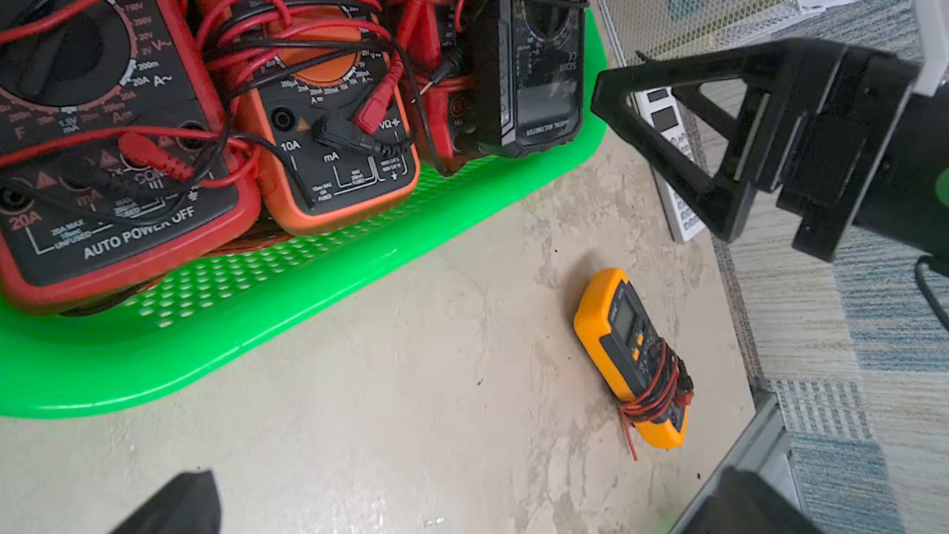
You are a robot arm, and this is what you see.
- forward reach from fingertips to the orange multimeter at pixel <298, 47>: 0.161 metres.
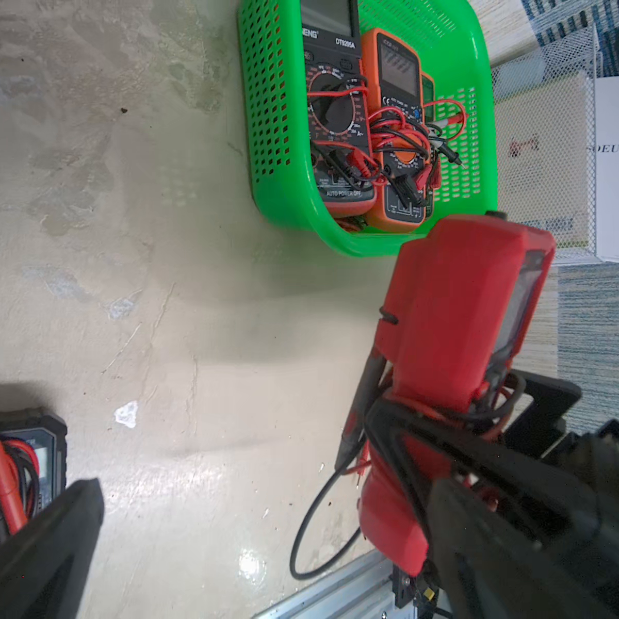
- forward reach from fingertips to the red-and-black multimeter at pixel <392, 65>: 0.323 metres.
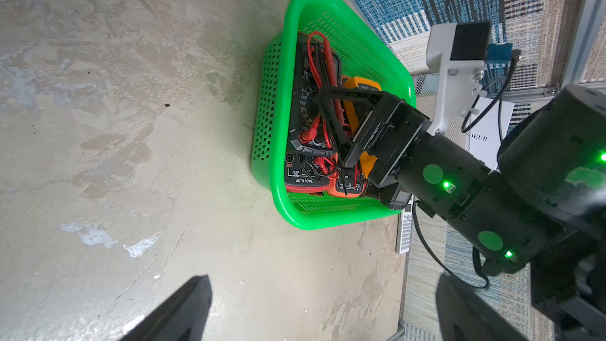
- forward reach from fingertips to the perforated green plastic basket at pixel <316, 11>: 0.269 metres.
